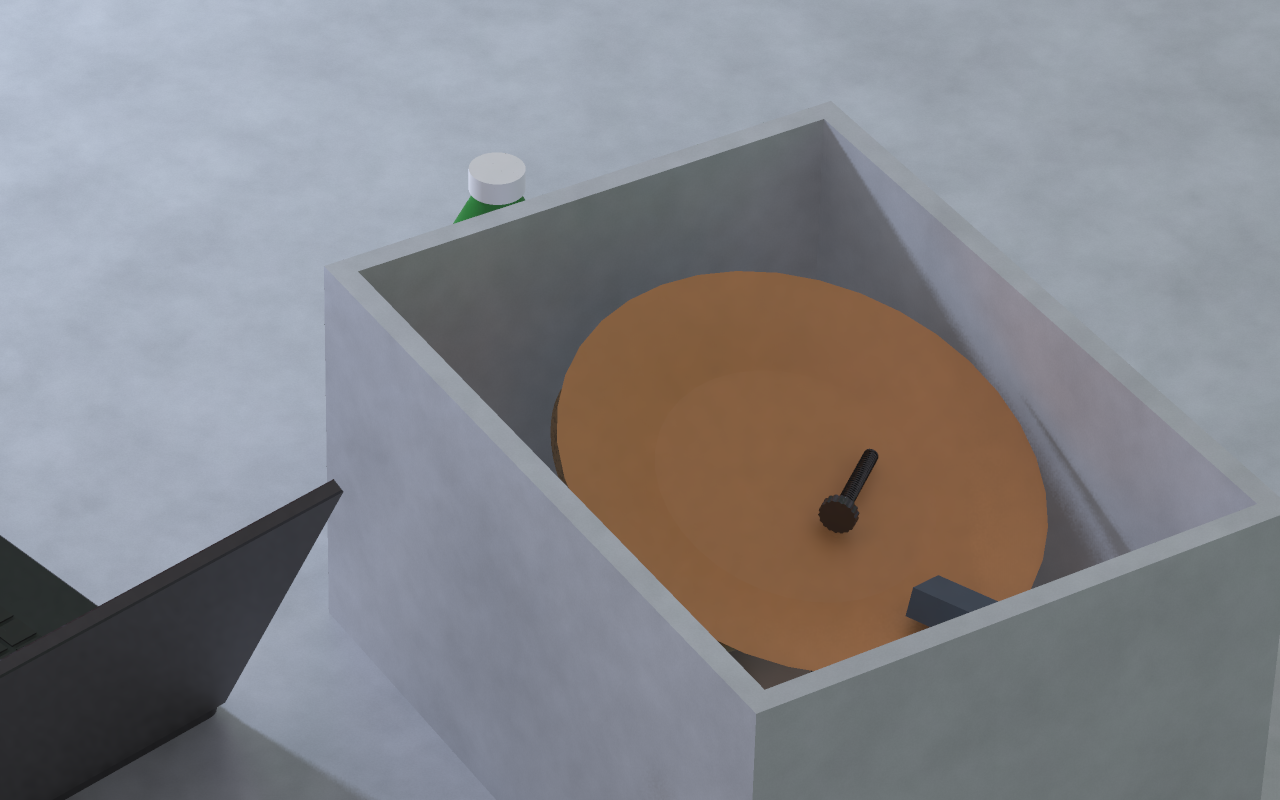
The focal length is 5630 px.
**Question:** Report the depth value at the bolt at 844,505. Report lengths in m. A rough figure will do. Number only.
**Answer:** 2.7

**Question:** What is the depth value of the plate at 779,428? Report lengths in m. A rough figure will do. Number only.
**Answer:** 2.8

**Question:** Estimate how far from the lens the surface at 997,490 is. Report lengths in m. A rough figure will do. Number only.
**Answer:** 2.8

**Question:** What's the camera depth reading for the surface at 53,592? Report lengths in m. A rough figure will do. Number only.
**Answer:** 2.9

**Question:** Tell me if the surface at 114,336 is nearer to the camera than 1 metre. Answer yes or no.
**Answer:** No.

